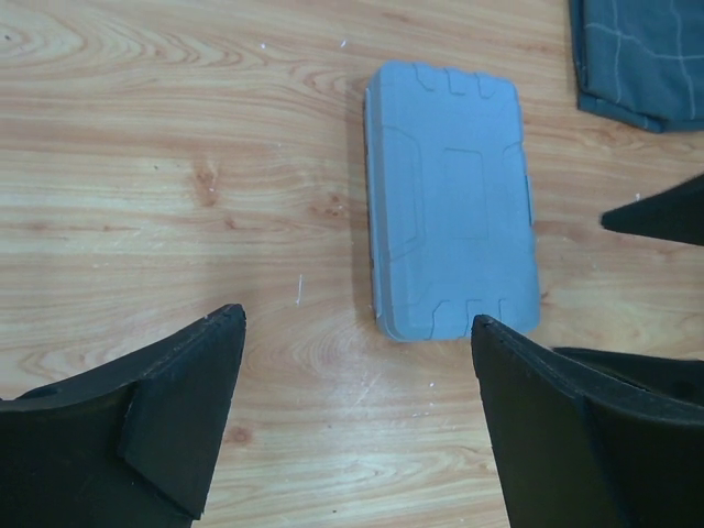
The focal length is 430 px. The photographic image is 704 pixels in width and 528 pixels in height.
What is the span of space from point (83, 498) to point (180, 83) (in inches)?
11.62

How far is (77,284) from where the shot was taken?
0.263 meters

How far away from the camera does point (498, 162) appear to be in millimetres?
312

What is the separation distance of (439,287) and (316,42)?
214 mm

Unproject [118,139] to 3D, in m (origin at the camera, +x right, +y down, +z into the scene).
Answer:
(-0.159, -0.085, 0.281)

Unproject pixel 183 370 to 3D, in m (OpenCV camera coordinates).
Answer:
(-0.041, 0.024, 0.099)

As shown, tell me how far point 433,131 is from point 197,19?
19.0 cm

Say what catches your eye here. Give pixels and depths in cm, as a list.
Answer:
- case (453, 202): 29.6 cm

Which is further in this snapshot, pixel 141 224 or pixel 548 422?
pixel 141 224

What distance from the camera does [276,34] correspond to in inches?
12.79

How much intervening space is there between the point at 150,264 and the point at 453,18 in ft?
1.071

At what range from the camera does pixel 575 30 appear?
0.410 metres

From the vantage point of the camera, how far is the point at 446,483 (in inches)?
12.50

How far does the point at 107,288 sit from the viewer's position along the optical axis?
26.7cm

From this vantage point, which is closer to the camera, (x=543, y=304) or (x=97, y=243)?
(x=97, y=243)

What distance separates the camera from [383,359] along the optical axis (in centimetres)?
31.6

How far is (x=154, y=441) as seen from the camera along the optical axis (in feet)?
0.284

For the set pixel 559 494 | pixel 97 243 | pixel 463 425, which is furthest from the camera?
pixel 463 425
